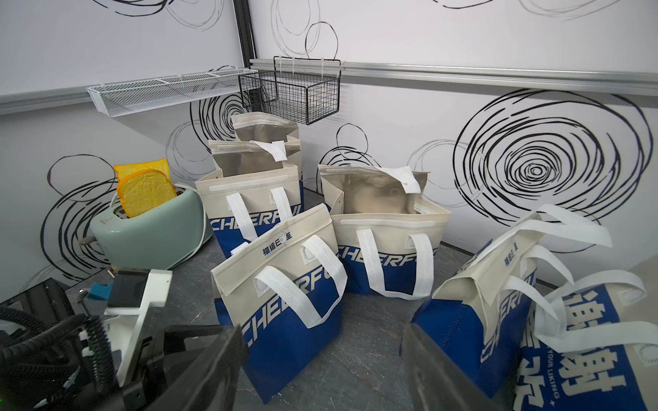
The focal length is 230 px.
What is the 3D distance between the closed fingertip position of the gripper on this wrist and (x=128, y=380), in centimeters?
23.0

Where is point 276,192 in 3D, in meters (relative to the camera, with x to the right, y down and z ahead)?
(-0.090, -0.022, 0.450)

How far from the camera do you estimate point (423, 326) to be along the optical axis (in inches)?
14.05

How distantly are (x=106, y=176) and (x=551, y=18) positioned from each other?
1043 mm

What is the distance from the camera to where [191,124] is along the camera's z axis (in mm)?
762

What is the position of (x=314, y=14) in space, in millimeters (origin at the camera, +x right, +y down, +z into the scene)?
(-22, -511, 662)

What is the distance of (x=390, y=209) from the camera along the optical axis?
0.429 meters

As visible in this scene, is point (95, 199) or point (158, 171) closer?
point (158, 171)

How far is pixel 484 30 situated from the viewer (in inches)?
18.31

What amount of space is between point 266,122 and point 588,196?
2.523 feet

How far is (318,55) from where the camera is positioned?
0.710 meters

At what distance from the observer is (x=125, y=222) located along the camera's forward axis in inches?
19.98

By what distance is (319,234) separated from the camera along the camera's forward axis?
370 mm

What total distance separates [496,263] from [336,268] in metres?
0.205

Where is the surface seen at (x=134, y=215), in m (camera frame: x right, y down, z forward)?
(-0.431, 0.024, 0.528)

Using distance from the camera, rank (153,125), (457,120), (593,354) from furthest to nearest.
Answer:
(153,125), (457,120), (593,354)

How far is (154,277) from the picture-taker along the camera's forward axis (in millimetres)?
225

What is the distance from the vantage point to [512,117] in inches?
19.85

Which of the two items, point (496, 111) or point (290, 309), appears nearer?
point (290, 309)

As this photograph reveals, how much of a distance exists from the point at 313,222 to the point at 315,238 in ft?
0.091

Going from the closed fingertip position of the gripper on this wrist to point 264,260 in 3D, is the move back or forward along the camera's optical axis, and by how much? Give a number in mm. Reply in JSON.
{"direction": "forward", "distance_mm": 221}

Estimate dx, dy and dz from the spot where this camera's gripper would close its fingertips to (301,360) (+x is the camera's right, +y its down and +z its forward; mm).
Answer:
(-37, 198, 300)

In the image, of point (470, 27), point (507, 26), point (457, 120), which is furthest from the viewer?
point (457, 120)

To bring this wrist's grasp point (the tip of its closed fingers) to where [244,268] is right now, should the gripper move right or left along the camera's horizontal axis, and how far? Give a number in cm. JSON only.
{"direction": "left", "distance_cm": 10.0}

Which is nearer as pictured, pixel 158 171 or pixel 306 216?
pixel 306 216

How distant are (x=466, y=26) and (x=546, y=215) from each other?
1.326 feet

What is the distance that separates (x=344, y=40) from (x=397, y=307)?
66.5 centimetres
